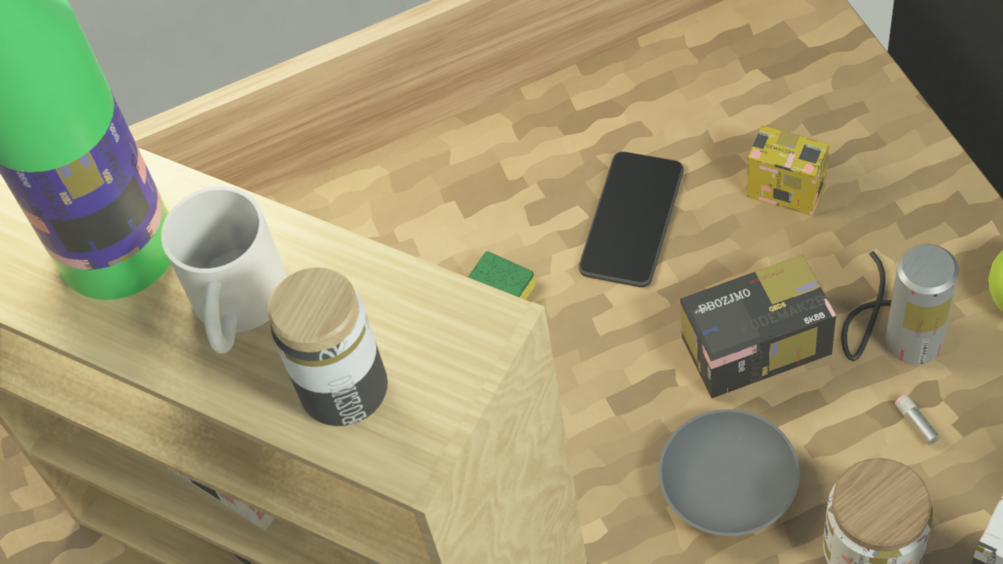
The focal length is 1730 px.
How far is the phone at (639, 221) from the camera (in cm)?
175.4
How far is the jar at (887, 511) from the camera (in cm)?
141.7
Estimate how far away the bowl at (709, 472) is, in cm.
154.6
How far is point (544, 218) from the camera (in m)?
1.753
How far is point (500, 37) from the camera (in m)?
1.769
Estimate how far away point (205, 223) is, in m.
1.192
